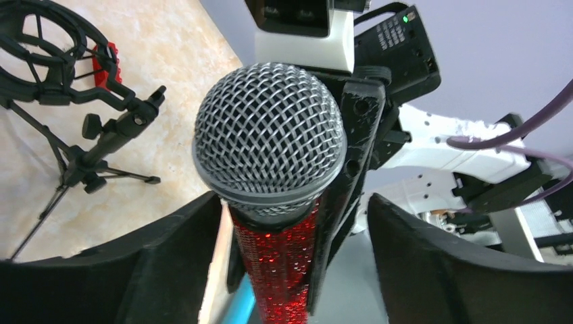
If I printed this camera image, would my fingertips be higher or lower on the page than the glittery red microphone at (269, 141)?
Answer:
Lower.
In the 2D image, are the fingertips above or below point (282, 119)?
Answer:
Below.
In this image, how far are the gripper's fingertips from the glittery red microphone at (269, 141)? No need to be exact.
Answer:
74 millimetres.
